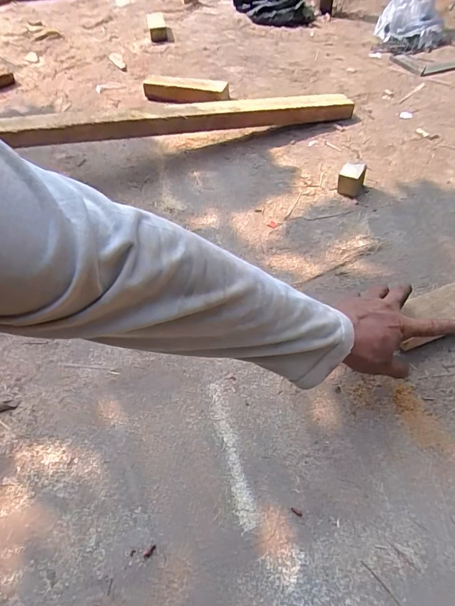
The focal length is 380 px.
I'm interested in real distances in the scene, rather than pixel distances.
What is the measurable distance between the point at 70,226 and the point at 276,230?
0.56 metres

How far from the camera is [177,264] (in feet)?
0.78

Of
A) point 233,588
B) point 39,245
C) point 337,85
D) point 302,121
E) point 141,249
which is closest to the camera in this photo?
point 39,245

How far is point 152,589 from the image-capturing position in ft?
1.21

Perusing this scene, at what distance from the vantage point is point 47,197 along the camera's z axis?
0.627 ft

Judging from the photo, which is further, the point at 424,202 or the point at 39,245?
the point at 424,202

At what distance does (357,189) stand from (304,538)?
2.022ft

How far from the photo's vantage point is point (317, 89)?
109.2 centimetres

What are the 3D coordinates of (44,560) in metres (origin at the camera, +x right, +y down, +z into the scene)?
(-0.196, 0.278, 0.393)

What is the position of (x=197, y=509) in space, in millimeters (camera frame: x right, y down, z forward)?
(-33, 236, 416)

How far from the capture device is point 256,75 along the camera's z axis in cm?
112.6

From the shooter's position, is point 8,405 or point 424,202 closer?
point 8,405

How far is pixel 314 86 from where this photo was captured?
1.10m

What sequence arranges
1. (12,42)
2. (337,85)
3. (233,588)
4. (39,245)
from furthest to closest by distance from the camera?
(12,42) > (337,85) > (233,588) > (39,245)

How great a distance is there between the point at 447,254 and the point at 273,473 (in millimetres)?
474

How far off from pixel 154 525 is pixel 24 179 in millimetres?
378

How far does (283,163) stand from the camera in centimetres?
86.5

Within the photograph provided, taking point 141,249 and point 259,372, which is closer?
point 141,249

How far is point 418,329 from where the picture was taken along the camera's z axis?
16.66 inches

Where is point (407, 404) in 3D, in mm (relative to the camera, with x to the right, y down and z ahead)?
(236, 135, 480)

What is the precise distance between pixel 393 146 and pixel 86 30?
3.947 feet

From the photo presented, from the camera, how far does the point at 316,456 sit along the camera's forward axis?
445 mm

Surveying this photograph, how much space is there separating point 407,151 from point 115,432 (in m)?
0.81
